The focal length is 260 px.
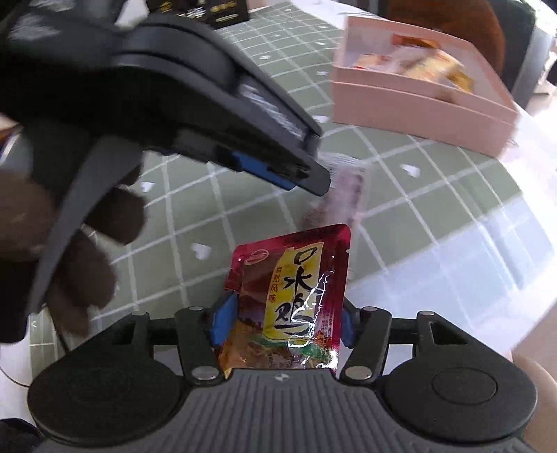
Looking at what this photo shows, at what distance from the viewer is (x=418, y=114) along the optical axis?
20.8 cm

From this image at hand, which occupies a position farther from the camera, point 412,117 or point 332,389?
point 412,117

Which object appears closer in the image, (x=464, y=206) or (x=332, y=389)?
(x=332, y=389)

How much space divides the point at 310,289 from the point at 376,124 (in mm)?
209

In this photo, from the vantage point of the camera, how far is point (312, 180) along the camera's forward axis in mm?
117

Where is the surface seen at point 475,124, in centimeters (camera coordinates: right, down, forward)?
(19.4, -11.1, 18.9)

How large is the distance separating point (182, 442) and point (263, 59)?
0.446 metres

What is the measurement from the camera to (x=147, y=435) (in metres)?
0.034

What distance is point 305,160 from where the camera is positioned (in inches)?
3.96

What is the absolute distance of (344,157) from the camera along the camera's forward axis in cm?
23.3

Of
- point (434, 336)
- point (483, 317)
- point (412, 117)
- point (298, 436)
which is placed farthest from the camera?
point (412, 117)

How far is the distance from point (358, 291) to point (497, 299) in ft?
0.415

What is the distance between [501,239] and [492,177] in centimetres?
7.2

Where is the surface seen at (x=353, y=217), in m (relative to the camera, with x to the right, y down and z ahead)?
(0.058, -0.014, 0.205)

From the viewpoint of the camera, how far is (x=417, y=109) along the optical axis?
20.4 cm

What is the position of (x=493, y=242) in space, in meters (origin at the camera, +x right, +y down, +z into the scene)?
(0.188, 0.006, 0.175)

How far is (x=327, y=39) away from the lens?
1.193 ft

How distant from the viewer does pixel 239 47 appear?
38.7 centimetres

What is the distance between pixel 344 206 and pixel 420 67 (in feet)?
0.631

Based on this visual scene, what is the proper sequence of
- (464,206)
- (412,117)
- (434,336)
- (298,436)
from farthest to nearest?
(412,117) → (464,206) → (434,336) → (298,436)

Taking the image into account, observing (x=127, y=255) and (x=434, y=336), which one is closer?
(x=434, y=336)

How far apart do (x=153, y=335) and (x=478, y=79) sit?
0.429m

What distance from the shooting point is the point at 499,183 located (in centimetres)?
19.8
